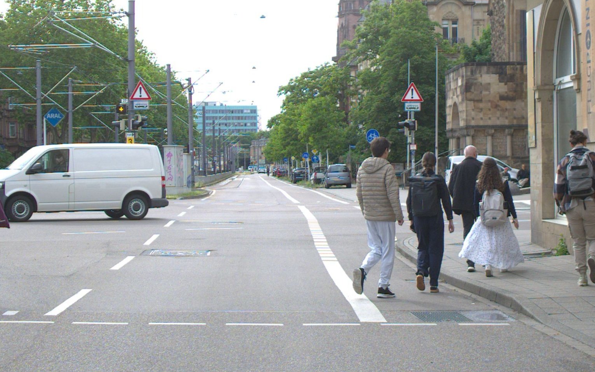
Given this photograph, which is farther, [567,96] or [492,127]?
[492,127]

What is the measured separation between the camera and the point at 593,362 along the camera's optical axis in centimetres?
1001

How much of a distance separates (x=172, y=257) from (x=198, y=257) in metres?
0.43

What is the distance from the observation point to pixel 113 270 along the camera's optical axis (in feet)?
60.8

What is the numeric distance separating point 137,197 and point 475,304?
20.2m

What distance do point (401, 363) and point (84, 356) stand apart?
2416 millimetres

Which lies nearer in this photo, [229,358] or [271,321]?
[229,358]

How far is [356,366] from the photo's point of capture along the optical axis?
9.74 m

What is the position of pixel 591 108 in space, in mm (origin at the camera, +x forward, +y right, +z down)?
(18582, 4088, -1078)

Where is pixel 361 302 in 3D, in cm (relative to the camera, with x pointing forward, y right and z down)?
(1459, 70, 126)

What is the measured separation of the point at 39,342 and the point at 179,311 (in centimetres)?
267

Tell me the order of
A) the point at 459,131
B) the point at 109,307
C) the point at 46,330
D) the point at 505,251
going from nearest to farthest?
1. the point at 46,330
2. the point at 109,307
3. the point at 505,251
4. the point at 459,131

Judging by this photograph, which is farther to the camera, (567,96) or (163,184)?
(163,184)

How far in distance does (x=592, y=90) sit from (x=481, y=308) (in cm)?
571

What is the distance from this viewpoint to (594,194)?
14491 mm

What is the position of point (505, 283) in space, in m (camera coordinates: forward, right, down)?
(16.14, 2.51, 1.17)

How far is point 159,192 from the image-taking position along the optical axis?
3432cm

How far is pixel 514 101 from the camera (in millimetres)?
72141

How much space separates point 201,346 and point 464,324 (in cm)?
287

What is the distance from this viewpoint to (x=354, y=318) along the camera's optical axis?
42.2 feet

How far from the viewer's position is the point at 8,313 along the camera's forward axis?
42.4 feet

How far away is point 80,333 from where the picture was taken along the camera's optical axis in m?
11.5

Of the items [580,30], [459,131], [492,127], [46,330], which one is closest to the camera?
[46,330]
